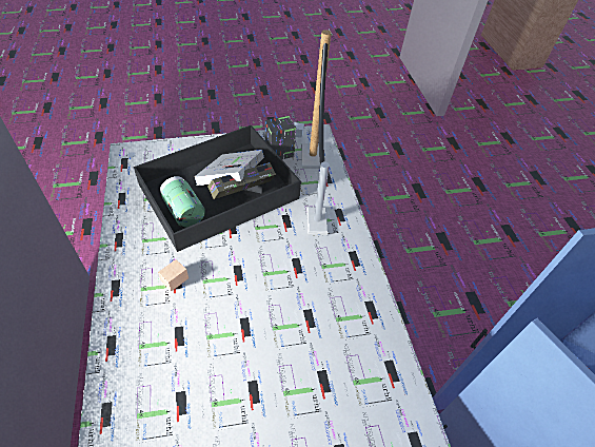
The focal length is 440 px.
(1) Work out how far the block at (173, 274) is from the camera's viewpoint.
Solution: About 1.10 m
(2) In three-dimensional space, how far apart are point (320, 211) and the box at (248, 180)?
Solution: About 0.22 m
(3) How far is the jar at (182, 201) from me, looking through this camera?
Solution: About 1.20 m
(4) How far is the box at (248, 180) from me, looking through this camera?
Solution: About 1.24 m
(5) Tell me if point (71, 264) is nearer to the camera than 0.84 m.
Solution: Nope
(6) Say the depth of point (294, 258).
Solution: About 1.21 m
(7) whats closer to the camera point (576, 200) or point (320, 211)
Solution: Point (320, 211)
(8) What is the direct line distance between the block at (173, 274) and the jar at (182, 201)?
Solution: About 0.21 m
